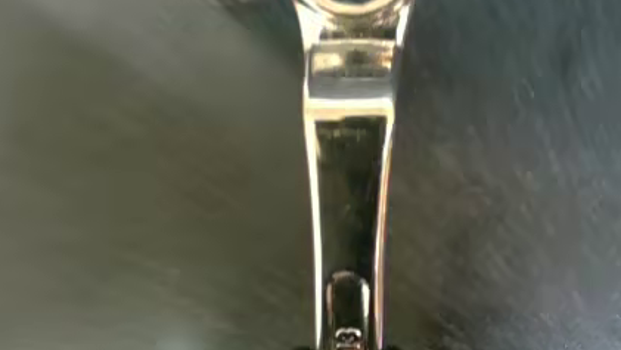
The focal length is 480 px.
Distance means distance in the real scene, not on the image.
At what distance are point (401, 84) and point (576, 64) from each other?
2.72 inches

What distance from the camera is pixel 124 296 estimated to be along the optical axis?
0.23 metres

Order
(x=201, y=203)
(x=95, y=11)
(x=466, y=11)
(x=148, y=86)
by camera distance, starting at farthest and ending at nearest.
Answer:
(x=95, y=11) > (x=148, y=86) > (x=201, y=203) > (x=466, y=11)

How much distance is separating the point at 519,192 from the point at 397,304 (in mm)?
65

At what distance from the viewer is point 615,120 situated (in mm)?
175

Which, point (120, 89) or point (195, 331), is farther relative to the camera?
point (120, 89)

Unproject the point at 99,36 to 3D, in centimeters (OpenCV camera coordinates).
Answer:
(-11.8, -7.7, 27.9)

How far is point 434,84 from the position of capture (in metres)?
0.20

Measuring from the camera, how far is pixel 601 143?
0.17 meters

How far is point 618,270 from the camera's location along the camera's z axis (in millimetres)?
163

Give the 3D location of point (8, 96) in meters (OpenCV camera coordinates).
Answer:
(-0.178, -0.046, 0.293)

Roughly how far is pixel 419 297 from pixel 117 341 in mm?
145

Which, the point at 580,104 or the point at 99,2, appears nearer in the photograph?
the point at 580,104

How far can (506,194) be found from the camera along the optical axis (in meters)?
0.18

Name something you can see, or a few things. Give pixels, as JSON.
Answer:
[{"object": "wrench", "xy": [348, 157]}]

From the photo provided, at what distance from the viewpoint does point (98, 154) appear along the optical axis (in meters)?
0.26

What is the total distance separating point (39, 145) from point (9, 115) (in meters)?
0.03

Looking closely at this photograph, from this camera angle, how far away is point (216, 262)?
0.720ft
